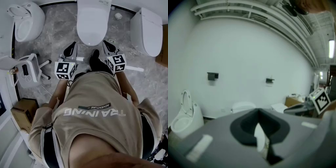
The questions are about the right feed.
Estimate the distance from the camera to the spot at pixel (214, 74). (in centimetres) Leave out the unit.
70.9
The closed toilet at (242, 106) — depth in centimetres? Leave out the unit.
70.3
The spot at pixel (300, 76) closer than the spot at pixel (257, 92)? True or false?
false
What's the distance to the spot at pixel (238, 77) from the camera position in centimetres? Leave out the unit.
91.7
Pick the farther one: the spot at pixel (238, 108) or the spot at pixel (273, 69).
spot at pixel (273, 69)
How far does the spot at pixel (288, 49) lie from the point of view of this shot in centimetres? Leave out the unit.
111.3
